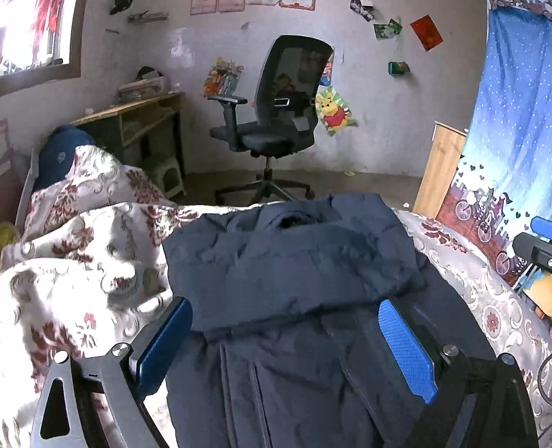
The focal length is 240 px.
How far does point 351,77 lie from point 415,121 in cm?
78.4

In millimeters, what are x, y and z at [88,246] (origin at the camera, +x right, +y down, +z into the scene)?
(-345, 39, 337)

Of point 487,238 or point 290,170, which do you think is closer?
point 487,238

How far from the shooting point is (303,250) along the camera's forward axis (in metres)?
0.353

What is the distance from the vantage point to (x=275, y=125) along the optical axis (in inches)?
39.06

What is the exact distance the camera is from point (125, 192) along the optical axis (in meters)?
0.516

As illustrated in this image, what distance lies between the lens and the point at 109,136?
2.108 ft

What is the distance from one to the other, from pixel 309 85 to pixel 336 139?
963 mm

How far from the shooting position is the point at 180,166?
5.979ft

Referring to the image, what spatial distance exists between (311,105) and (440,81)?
1.715 meters

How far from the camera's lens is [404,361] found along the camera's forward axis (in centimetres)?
7.1

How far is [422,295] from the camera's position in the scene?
364mm

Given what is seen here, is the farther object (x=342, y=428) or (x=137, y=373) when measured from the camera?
(x=342, y=428)

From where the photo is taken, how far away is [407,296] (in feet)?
1.192

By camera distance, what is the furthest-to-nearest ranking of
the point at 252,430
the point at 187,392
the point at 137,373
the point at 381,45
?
the point at 381,45, the point at 187,392, the point at 252,430, the point at 137,373

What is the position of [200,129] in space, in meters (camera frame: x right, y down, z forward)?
(-0.598, -0.743, 1.705)

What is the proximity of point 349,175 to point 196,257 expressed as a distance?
1.913 metres

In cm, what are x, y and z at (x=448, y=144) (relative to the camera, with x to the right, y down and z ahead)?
(106.1, -50.4, 112.9)

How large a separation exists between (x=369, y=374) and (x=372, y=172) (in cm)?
215.2

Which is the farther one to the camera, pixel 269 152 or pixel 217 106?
pixel 217 106

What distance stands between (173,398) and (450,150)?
5.348 ft

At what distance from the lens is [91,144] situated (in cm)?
55.2

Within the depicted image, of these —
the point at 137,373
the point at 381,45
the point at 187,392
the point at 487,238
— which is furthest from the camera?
the point at 381,45
